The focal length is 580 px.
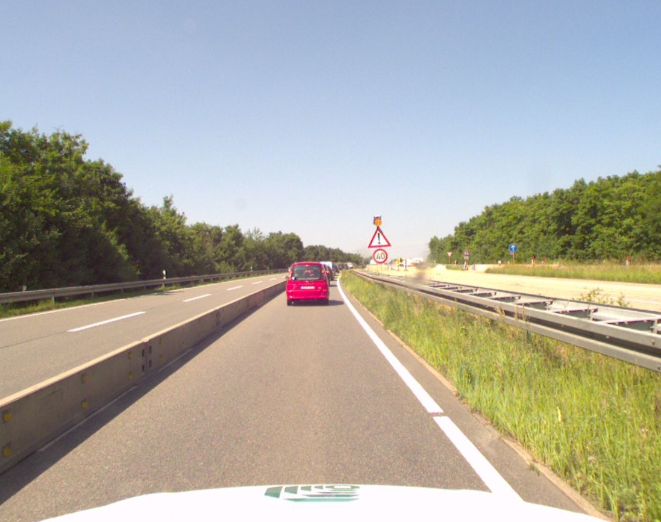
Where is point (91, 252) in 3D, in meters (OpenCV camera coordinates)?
(-13.08, -0.45, 31.19)

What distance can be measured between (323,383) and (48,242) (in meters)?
21.4

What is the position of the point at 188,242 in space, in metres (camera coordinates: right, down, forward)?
(-15.61, -1.92, 63.06)

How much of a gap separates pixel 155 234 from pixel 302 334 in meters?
36.1

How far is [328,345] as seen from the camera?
36.4 ft

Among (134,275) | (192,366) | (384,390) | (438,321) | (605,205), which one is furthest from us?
(605,205)

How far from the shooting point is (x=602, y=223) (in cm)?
6411

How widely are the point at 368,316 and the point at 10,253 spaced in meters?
15.2

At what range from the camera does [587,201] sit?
65.1 metres

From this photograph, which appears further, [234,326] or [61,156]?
[61,156]

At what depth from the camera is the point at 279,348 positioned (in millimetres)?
10796

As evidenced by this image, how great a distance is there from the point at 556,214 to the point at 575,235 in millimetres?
3956

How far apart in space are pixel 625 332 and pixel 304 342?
6.87 metres

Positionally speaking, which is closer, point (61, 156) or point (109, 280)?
point (61, 156)

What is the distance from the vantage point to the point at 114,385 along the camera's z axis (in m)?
6.83

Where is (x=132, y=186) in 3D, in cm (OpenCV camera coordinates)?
(-1469, -538, 4230)

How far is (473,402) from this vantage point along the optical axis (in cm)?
636

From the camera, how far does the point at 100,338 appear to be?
12.5m

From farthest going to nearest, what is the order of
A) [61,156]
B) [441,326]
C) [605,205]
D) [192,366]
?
[605,205] > [61,156] > [441,326] > [192,366]

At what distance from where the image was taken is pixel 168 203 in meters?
55.7

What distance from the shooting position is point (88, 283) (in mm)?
31649

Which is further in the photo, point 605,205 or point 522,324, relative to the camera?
point 605,205

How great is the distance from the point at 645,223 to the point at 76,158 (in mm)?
54237
